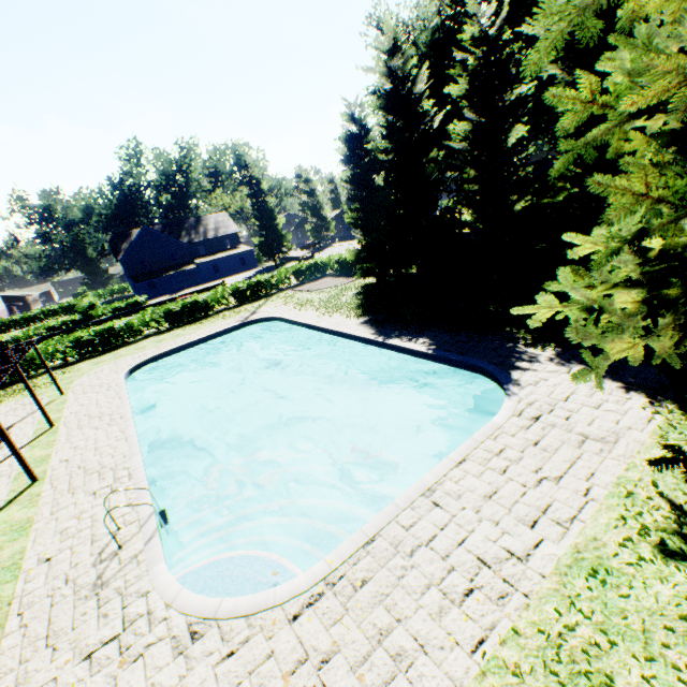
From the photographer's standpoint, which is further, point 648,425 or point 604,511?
point 648,425

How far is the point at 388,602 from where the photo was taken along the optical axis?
5.15 meters

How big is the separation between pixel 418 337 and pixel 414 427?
3967 mm

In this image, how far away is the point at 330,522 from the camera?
8344 mm

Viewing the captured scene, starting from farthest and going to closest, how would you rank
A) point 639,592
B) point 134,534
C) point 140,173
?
point 140,173, point 134,534, point 639,592

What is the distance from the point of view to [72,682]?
5.14 metres

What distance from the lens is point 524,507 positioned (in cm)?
610

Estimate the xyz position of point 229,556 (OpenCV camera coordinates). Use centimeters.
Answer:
(-222, 414, 668)

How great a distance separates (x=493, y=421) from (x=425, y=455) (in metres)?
3.13

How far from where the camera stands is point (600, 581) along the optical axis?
4.77 meters

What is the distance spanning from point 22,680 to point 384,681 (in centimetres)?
569

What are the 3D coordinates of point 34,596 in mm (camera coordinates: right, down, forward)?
(-6054, 4959, 6738)

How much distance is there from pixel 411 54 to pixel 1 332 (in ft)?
242

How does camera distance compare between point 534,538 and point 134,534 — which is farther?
point 134,534

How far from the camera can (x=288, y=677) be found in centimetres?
454

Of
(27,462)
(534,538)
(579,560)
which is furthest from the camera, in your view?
(27,462)

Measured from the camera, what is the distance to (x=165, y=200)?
220ft

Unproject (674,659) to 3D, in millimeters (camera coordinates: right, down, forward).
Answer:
(3770, 3599, 3910)

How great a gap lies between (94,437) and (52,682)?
908 centimetres

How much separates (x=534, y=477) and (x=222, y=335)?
21373 millimetres

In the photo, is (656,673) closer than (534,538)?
Yes

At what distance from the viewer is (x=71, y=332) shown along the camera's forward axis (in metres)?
38.2

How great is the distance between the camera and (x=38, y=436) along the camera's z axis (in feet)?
46.2
